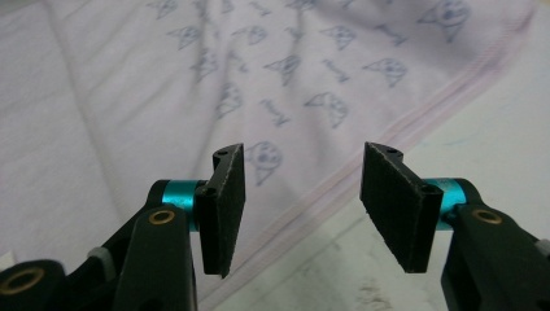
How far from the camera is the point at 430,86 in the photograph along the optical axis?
8.21 inches

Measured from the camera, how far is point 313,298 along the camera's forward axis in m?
0.140

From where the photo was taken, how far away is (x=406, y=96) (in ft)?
0.669

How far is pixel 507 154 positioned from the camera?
178 mm

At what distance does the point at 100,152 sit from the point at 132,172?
3.2cm

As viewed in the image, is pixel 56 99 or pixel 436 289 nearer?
pixel 436 289

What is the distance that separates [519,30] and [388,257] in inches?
9.16

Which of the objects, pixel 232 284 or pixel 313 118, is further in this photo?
pixel 313 118

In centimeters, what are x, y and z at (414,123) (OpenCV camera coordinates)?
(9.6, -2.1, 19.2)

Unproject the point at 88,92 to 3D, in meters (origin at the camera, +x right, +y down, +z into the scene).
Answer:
(-0.147, -0.049, 0.221)

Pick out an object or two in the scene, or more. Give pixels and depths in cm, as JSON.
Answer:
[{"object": "towel", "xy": [196, 78], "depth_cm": 22.2}]

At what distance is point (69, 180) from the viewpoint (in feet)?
0.598

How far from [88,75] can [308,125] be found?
0.611ft

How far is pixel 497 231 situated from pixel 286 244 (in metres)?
0.106

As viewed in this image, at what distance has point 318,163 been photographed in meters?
0.180

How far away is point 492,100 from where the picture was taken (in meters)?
0.200

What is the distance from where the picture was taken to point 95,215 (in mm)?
169
